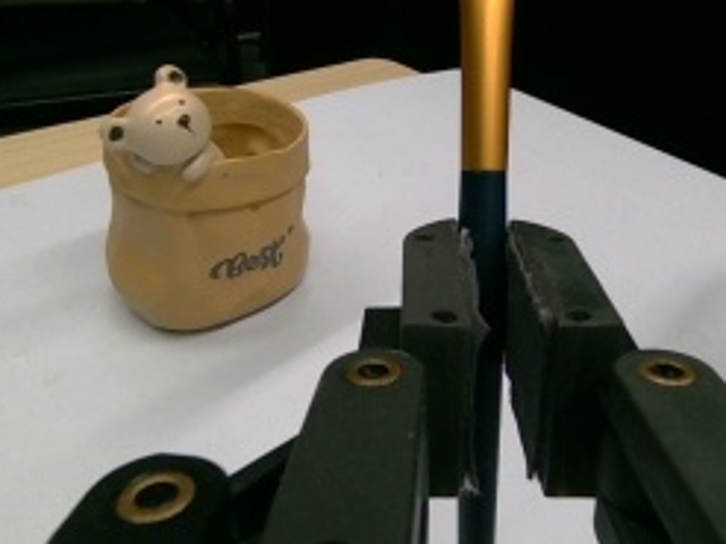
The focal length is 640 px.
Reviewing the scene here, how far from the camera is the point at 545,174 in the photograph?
0.418 metres

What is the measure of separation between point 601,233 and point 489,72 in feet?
0.999

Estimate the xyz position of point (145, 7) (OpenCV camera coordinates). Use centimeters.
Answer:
(-41.9, -51.7, 130.7)

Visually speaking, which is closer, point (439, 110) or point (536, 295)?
point (536, 295)

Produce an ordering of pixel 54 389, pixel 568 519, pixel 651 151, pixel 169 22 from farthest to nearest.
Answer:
pixel 169 22 > pixel 651 151 > pixel 54 389 > pixel 568 519

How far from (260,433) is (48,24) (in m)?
1.172

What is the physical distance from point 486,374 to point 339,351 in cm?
18.2

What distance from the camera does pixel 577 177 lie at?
1.376 ft

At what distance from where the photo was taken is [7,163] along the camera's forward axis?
0.414m

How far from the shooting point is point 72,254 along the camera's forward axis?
31.4 centimetres

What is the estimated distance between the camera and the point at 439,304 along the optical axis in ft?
0.262

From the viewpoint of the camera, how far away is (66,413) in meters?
0.239

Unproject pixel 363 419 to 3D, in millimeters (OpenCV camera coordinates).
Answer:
(0, 15, 65)

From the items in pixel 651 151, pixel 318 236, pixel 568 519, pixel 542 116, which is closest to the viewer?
pixel 568 519

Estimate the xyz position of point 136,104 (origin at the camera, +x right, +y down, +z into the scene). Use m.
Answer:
(-0.072, -0.054, 0.218)

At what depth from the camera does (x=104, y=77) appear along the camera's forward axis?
1053mm

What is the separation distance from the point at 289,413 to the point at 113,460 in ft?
0.198

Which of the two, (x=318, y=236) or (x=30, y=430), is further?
(x=318, y=236)

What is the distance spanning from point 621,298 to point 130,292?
23.0 centimetres

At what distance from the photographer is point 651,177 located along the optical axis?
0.430 m

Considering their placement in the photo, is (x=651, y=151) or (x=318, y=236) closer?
(x=318, y=236)

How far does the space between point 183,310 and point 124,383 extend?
0.113ft

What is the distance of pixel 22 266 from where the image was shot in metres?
0.303
